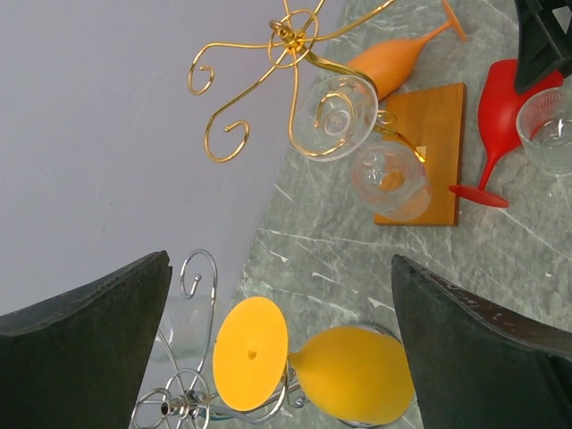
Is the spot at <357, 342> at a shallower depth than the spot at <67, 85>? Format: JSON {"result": true}
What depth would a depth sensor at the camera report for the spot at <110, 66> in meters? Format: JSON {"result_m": 0.515}
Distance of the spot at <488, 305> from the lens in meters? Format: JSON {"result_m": 0.095}
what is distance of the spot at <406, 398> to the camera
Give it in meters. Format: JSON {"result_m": 0.337}
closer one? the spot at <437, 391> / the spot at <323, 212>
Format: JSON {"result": "spot at <437, 391>"}
